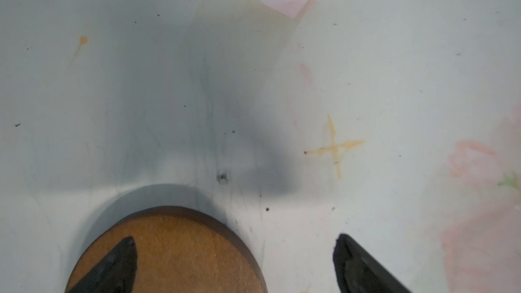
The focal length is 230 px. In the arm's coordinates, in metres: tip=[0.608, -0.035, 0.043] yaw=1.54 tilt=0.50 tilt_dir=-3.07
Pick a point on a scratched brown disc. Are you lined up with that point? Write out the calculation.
Scratched brown disc: at (194, 260)
Going straight down, the gripper lands at: (235, 214)
Gap right in the picture ≈ -0.020 m
Gap up in the picture ≈ -0.019 m
Picture right, in the arm's axes = (cos(yaw), sin(yaw)) = (cos(1.54), sin(1.54)) = (0.031, 1.000)
Picture up, in the arm's axes = (-sin(yaw), cos(yaw)) = (-1.000, 0.031)
Move = gap right × picture right + gap up × picture up = -0.020 × (0.031, 1.000) + (-0.019) × (-1.000, 0.031) = (0.018, -0.021) m
Target = tip + move = (0.608, -0.035) + (0.018, -0.021) = (0.626, -0.056) m
Length of the move = √(0.018² + (-0.021)²) = 0.028 m
Lined up (within 0.02 m)? 0.028 ≥ 0.02, so no
